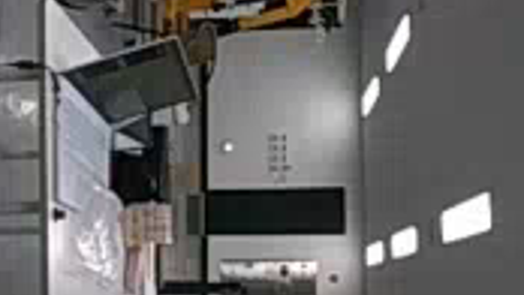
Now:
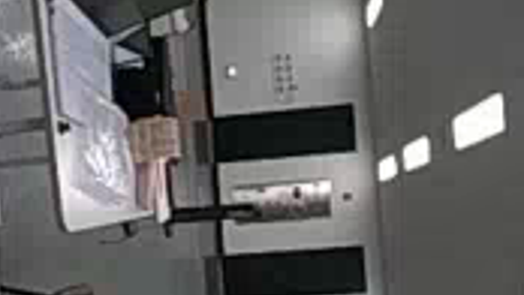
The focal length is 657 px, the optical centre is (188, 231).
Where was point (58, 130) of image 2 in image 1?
[53, 217]
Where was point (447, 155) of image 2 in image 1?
[434, 247]
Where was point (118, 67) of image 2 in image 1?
[118, 154]
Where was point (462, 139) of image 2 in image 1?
[449, 234]
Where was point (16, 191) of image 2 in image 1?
[7, 255]
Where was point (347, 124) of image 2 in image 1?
[338, 207]
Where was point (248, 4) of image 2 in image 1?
[249, 85]
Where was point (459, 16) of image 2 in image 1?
[451, 115]
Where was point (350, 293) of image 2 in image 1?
out of view
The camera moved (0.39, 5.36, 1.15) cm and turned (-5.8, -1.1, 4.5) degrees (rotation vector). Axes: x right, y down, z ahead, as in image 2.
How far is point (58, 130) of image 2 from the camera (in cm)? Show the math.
In image 1: (53, 217)
Lens distortion: small
Corrected for the turn = (53, 217) rotated by (5.8, 1.1, -4.5) degrees = (62, 161)
Shift in y = 161 - 130 = 31 px
Pixels from centre = 161 - 231 = -70 px
Depth = (focal length * move down - pixels from centre * move ahead) / shift = (657 * 5.36 - (-70) * 1.15) / 31 = (3521.52 - (-80.5)) / 31 = 3602.02 / 31 = 116.2 cm
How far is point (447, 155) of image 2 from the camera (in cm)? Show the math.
In image 1: (434, 247)
Lens distortion: small
Corrected for the turn = (434, 247) rotated by (5.8, 1.1, -4.5) degrees = (447, 160)
Shift in y = 160 - 155 = 5 px, too small to triangulate
Depth ≈ 617.2 cm
